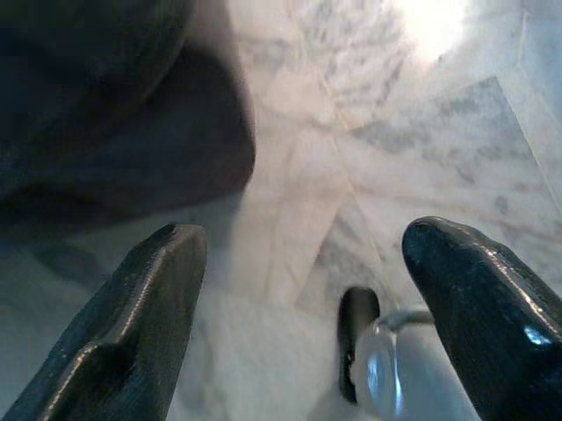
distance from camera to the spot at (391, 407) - 26.0 cm.
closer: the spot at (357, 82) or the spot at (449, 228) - The spot at (449, 228).
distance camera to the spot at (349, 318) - 59.1 cm.
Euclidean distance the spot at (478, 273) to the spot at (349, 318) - 55.2 cm.
